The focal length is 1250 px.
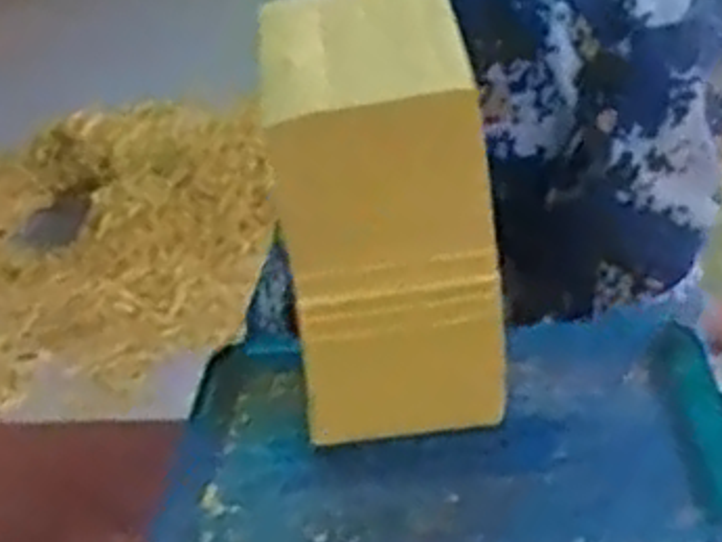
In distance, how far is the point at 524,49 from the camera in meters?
1.023

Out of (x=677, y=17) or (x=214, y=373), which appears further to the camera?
(x=677, y=17)

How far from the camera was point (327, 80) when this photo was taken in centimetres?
72.1

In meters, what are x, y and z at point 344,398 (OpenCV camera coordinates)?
(-0.009, 0.074, 0.736)

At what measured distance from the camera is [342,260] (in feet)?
2.241

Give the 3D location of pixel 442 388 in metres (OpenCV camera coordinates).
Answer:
(0.048, 0.068, 0.736)

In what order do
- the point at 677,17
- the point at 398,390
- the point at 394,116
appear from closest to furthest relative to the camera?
the point at 394,116 → the point at 398,390 → the point at 677,17

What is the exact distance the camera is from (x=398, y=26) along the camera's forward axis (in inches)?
29.88

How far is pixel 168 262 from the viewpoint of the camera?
9.626ft

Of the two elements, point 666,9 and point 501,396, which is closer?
point 501,396

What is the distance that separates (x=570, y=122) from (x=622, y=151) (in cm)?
5.4

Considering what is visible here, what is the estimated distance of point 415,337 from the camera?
718 mm

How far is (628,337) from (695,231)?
7.27 inches

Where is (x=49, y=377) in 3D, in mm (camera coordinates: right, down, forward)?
(-641, 218, 2601)

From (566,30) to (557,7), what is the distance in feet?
0.064

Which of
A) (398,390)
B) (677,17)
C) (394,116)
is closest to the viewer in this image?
(394,116)

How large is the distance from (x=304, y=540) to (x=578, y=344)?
265 mm

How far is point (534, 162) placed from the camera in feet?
3.395

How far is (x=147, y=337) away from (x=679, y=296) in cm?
196.2

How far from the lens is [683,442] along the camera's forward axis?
2.371 feet

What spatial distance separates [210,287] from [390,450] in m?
2.149

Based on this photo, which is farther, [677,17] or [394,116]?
[677,17]

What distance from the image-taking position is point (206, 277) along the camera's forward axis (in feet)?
9.337
